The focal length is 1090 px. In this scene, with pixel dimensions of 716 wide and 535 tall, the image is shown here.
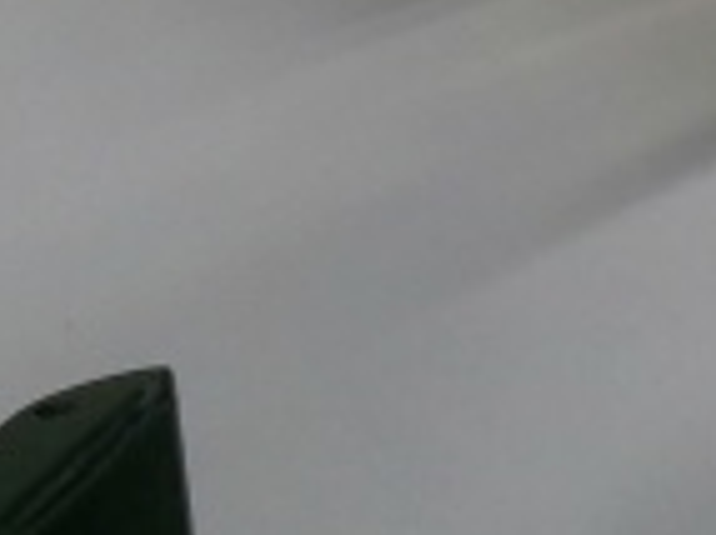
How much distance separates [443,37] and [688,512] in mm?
113

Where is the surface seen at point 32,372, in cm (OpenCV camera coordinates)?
(-4.5, 1.5, 16.4)

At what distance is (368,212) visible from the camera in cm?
18.6

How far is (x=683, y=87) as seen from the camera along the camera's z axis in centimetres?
20.9

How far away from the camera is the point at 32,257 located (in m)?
0.179

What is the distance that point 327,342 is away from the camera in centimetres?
16.7

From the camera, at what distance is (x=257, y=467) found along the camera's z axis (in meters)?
0.152

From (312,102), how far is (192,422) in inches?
2.84

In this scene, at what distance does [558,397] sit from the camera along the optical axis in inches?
6.26

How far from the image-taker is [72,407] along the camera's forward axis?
3.33 inches

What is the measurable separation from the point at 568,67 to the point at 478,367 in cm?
7.8

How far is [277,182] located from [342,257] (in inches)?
0.81

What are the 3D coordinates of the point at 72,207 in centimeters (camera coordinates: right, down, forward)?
(-4.4, -0.9, 18.7)

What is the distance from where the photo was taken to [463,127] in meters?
0.201

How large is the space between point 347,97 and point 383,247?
0.039 meters

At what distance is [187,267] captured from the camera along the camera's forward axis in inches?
6.98

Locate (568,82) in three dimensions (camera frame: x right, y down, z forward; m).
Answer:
(0.041, -0.036, 0.210)
